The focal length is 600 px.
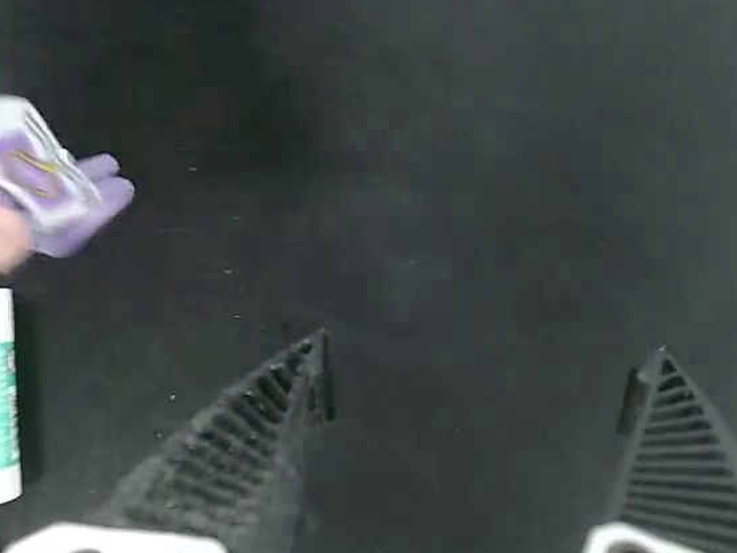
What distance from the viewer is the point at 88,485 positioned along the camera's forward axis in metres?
0.250

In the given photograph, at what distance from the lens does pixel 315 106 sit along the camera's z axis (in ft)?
0.897

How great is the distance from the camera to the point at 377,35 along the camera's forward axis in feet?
0.919

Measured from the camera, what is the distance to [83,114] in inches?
10.07

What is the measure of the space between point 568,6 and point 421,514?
0.836ft

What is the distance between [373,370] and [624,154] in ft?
0.545

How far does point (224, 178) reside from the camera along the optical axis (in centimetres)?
26.5

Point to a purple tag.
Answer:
(46,179)

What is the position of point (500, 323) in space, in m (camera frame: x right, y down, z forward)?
(0.062, 0.022, 0.285)

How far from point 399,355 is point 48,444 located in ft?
0.489

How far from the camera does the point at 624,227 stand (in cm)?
30.0

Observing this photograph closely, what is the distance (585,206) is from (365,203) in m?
0.111

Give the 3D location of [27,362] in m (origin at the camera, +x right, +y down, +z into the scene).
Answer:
(-0.137, 0.035, 0.248)

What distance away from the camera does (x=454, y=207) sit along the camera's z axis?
284 mm

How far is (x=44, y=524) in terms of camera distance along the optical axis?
0.247 meters
